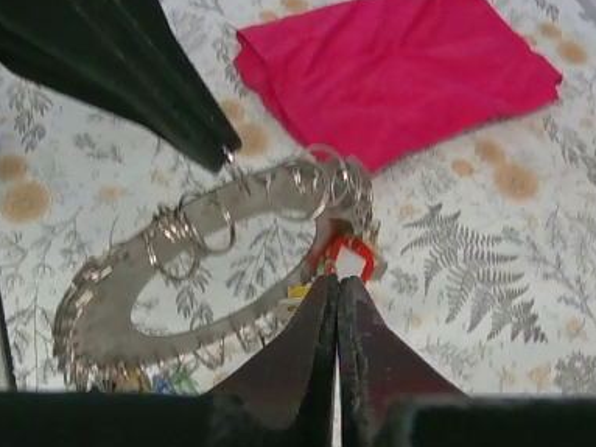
Q: What distance is the spot at pixel 206,139 from the camera at? [cm] Format: JSON
A: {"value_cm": 18}
Q: What distance is the spot at pixel 175,296 from the camera at? [cm] Format: JSON
A: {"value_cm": 50}
Q: What distance is the spot at pixel 182,323 from the camera at? [cm] Format: JSON
A: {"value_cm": 49}
